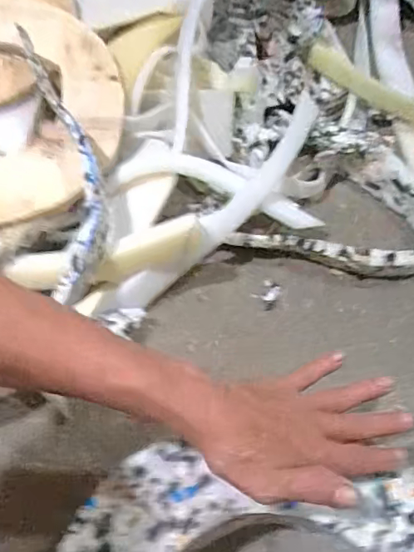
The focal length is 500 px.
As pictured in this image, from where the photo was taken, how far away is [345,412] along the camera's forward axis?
0.372m

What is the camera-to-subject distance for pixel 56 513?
47.2 centimetres

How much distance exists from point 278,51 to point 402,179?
0.893ft

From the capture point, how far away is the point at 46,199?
0.575 meters

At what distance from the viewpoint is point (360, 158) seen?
631mm

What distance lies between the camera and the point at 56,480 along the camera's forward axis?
0.488 metres

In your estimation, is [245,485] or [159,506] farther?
[159,506]

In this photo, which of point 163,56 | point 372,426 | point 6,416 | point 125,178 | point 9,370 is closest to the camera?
point 9,370

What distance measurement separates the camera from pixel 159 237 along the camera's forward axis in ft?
1.717

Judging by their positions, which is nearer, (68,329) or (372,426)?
(68,329)

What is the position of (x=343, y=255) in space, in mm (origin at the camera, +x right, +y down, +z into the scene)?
(153, -22, 552)

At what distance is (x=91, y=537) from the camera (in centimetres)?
37.0

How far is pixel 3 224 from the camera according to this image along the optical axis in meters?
0.565

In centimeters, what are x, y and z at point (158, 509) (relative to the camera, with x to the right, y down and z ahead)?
(-3.8, 18.1, 37.6)

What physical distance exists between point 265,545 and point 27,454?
0.830 ft

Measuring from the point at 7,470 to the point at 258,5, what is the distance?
0.717m

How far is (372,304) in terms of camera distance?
557 mm

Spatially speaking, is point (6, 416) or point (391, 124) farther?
point (391, 124)

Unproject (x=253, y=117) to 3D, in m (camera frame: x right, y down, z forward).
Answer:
(0.062, -0.206, 0.671)

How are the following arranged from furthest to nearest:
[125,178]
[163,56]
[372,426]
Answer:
1. [163,56]
2. [125,178]
3. [372,426]

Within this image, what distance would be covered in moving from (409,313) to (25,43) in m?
0.548

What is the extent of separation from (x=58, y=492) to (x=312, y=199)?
0.446 meters

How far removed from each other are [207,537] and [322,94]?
1.874 feet
